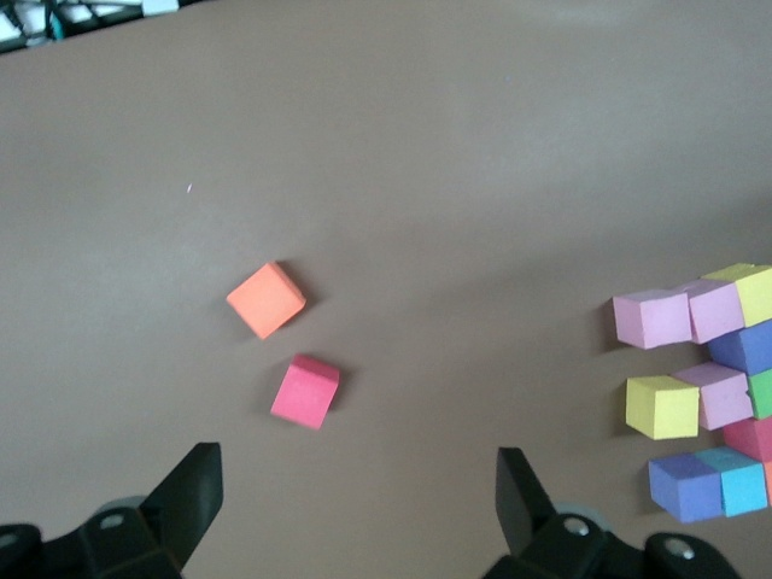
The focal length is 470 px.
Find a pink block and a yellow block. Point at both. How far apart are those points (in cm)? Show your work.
Pink block: pixel (725, 401), depth ≈ 58.9 cm
Yellow block: pixel (664, 404), depth ≈ 58.0 cm
Offset in the image plane ≈ 8.3 cm
Depth offset = 58.9 - 58.0 = 0.9 cm
Total distance = sqrt(offset in the image plane^2 + depth offset^2) = sqrt(8.3^2 + 0.9^2) = 8.3 cm
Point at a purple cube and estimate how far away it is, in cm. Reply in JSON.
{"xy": [653, 319], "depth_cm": 56.5}
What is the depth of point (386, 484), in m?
0.62
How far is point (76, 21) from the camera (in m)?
0.52
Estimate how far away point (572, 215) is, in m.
0.60
